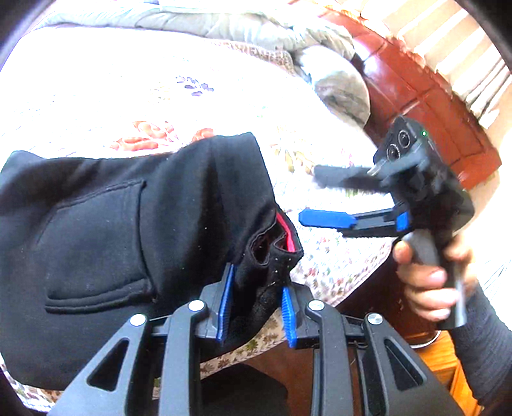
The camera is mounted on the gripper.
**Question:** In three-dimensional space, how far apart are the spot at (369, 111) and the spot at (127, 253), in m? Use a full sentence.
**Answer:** The segment joining the spot at (369, 111) and the spot at (127, 253) has a length of 0.953 metres.

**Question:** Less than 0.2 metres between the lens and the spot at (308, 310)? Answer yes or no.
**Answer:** Yes

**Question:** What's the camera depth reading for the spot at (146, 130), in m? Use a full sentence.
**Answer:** The camera depth at the spot at (146, 130) is 0.200 metres.

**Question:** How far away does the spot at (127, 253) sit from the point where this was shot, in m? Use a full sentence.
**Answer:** In camera coordinates, the spot at (127, 253) has a depth of 0.113 metres.

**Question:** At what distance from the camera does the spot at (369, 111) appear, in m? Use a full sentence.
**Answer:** The camera sees the spot at (369, 111) at a depth of 0.670 metres.

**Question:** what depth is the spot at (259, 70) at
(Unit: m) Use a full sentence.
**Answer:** The depth of the spot at (259, 70) is 0.460 metres.

